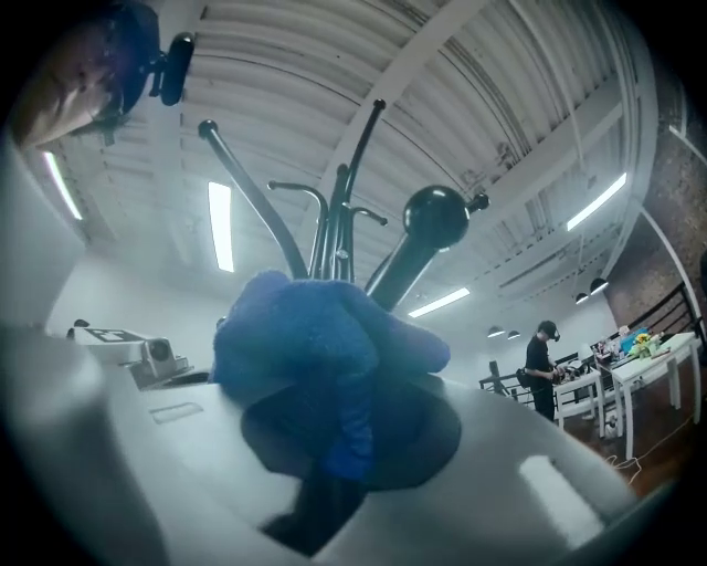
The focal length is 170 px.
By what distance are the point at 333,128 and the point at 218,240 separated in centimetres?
149.2

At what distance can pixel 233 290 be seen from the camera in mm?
2433

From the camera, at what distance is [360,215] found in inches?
75.46

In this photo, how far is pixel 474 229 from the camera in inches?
64.55

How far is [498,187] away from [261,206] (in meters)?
2.290

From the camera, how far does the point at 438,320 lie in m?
4.644

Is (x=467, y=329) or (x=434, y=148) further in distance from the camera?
(x=467, y=329)

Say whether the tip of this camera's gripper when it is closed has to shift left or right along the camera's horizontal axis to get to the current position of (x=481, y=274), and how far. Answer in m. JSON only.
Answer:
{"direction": "right", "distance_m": 2.610}

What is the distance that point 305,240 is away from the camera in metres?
1.833

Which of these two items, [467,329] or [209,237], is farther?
[467,329]

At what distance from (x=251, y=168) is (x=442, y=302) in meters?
3.209

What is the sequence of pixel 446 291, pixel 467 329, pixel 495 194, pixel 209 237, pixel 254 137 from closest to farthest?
1. pixel 254 137
2. pixel 495 194
3. pixel 209 237
4. pixel 446 291
5. pixel 467 329

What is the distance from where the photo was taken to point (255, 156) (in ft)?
4.080

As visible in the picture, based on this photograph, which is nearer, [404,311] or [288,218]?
[288,218]

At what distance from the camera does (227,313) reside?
2.226 meters

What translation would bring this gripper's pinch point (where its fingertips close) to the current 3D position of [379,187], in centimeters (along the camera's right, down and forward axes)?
(24.5, -102.9, 150.2)

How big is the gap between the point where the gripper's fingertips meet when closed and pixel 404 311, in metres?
4.310

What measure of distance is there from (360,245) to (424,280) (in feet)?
5.249

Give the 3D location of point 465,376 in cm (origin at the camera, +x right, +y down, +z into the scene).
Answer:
(327.5, 289.0, 408.5)

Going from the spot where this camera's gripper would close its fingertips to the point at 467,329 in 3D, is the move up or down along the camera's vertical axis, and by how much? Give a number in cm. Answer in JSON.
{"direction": "down", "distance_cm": 167.7}

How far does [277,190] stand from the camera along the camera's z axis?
1.593m

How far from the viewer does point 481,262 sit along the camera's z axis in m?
2.680

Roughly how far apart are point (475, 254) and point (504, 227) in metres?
0.681

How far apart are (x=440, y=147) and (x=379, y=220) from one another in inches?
59.94

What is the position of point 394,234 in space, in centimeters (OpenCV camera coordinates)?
(51.8, -61.8, 218.8)

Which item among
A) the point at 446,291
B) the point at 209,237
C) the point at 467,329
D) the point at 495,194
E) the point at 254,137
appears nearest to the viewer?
the point at 254,137

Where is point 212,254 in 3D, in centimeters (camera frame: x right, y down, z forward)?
(-242.6, -43.2, 228.1)
